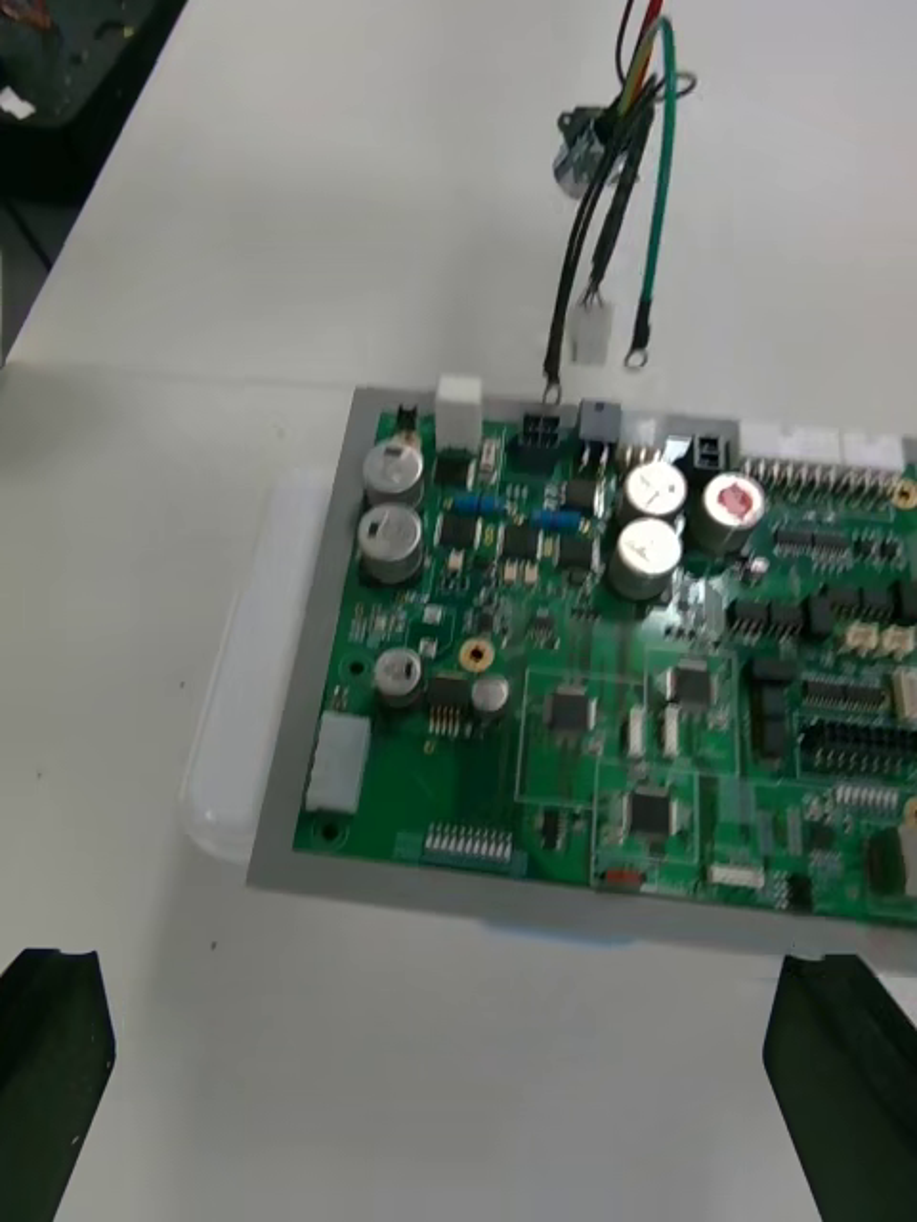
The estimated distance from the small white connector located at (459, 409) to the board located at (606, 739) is 106 mm.
